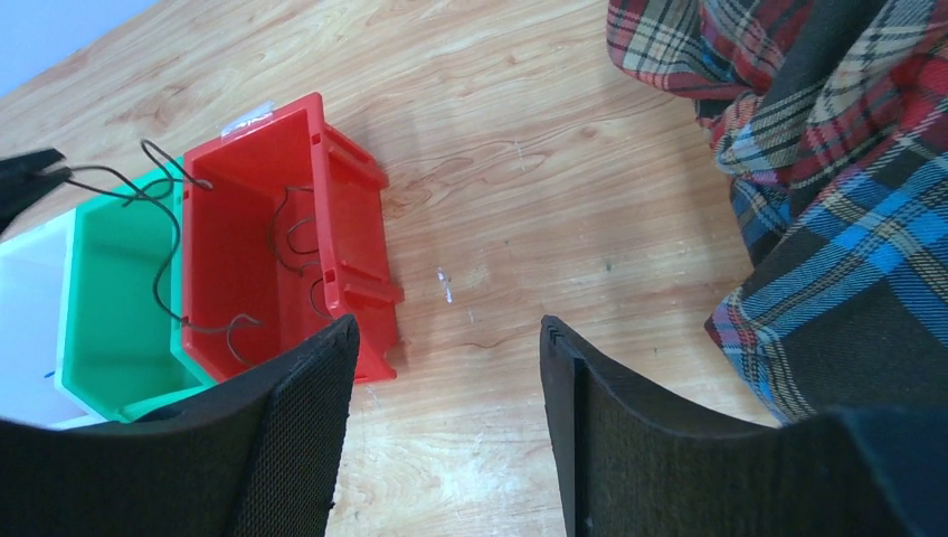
Query: If the camera were level and pointing due north, would the green bin seen at column 112, row 324 be toward the west or east?
a. east
b. west
Result: b
Query: Of two statements, 'the red bin seen at column 218, row 280 is left of the centre' and 'the red bin seen at column 218, row 280 is right of the centre', which is true, the first or the second?
a. the first
b. the second
Result: a
